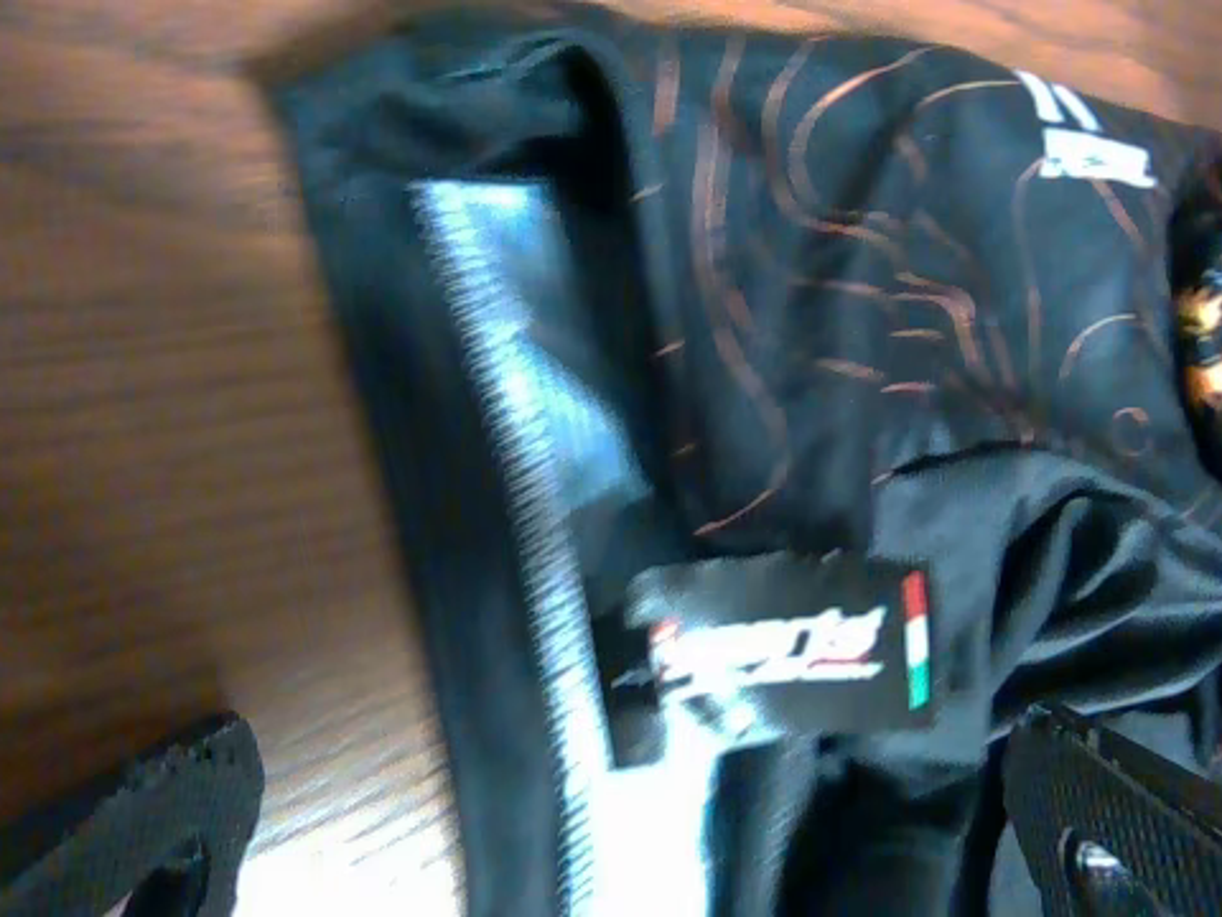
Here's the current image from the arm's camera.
Edge to edge, how wide is the black care label seen at (772, 640), in mm? Use a full sentence.
Answer: The width across the black care label seen at (772, 640) works out to 28 mm.
Compute the depth of the black care label seen at (772, 640) in camera coordinates. Give it in mm. Use a full sentence.
Answer: The black care label seen at (772, 640) appears at a camera distance of 124 mm.
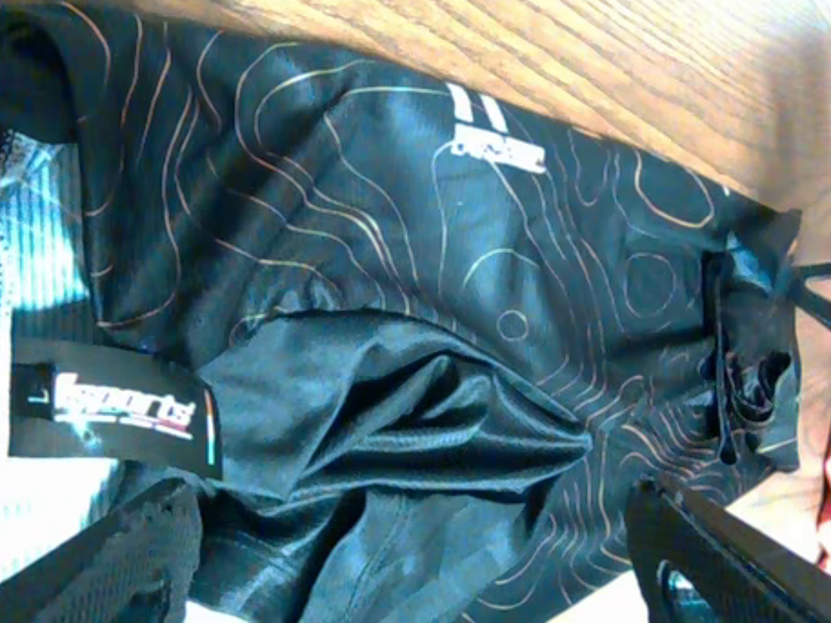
Compute the depth of the black care label seen at (104, 404) in camera coordinates. Give it in mm. Use a full sentence.
Answer: The black care label seen at (104, 404) appears at a camera distance of 134 mm.
